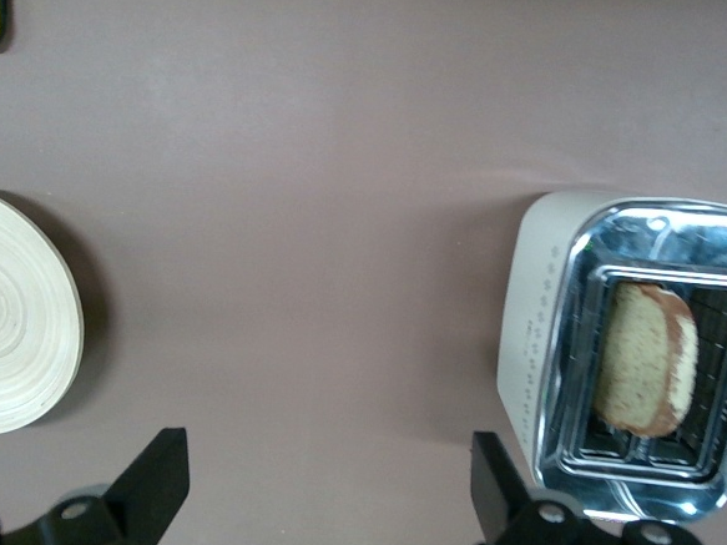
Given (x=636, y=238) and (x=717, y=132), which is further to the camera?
(x=717, y=132)

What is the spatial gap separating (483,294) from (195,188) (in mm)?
336

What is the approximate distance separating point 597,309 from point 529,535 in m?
0.278

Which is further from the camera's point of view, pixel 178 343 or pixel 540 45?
pixel 178 343

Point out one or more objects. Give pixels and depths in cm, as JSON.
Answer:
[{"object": "chrome-topped toaster", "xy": [531, 341], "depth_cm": 39.7}, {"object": "bread", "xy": [644, 358], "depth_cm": 32.3}]

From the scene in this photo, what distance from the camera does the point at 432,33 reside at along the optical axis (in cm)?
47.7

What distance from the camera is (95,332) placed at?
0.575m

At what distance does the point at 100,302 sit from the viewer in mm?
566

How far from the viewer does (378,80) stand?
49.0 cm

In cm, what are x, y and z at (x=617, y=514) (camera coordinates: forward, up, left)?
(36.9, -18.6, -19.6)

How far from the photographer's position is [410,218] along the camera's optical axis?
515mm

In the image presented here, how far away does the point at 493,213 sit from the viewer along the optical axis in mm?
507

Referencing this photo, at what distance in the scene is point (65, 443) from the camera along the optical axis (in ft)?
1.998

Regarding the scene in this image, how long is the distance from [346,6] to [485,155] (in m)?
0.206

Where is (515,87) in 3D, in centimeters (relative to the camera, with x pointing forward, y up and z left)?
(48.1, 18.6, -15.3)

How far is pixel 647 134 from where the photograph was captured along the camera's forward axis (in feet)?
1.573

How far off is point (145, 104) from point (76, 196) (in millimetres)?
134

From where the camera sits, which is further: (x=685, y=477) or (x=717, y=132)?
(x=717, y=132)
